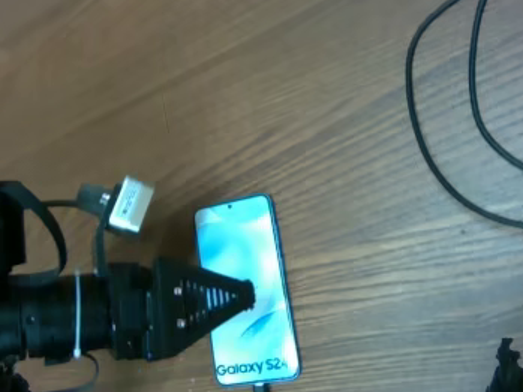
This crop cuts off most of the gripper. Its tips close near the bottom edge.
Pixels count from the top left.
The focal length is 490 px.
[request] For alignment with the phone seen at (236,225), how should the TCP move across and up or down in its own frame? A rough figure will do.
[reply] left by 18 mm, then down by 124 mm
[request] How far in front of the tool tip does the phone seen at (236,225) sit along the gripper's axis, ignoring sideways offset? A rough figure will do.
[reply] 320 mm
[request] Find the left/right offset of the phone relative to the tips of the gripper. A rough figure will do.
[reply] left by 18 mm
